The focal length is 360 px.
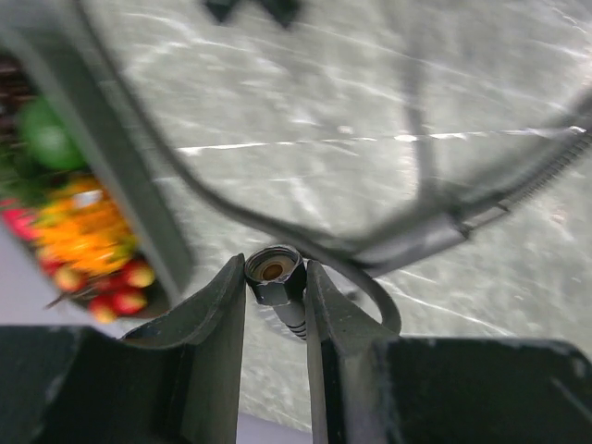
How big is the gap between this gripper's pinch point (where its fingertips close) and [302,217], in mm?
208

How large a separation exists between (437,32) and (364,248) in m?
0.18

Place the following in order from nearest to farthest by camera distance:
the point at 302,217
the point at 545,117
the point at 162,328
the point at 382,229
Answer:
the point at 162,328, the point at 545,117, the point at 382,229, the point at 302,217

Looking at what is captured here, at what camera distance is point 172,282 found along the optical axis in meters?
0.40

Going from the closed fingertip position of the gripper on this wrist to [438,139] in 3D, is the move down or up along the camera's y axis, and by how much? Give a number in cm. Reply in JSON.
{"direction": "up", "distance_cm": 8.1}

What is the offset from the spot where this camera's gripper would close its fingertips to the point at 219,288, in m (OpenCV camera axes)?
(-0.016, 0.001, -0.042)

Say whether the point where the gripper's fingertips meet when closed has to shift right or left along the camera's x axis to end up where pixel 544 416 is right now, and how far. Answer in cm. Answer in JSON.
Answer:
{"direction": "right", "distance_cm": 2.7}

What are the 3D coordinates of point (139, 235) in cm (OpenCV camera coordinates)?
(-15.7, 1.1, 36.4)

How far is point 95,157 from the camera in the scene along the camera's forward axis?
32.7 centimetres

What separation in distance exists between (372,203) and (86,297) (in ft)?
1.39

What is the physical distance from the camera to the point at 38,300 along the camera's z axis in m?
0.55

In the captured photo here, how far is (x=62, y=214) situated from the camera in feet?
1.16

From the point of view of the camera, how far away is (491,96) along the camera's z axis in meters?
0.24

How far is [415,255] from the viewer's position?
0.30m

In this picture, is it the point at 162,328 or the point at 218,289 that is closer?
the point at 162,328

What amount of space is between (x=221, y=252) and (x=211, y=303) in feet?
1.13

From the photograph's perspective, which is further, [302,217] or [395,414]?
[302,217]

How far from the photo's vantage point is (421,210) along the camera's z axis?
30.3cm

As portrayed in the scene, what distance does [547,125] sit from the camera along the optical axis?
0.23 meters

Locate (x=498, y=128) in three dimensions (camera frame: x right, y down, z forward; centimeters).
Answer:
(14.0, -6.6, 24.7)

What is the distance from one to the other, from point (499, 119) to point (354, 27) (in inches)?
4.62

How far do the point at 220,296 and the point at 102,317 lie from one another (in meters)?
0.45

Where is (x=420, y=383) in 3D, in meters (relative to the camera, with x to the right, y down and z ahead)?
(0.011, 0.014, 0.031)

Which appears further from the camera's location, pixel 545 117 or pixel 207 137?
pixel 207 137

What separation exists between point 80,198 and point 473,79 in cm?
36.4

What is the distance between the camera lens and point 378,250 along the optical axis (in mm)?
321

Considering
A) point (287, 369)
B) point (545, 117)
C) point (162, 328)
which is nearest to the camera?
point (162, 328)
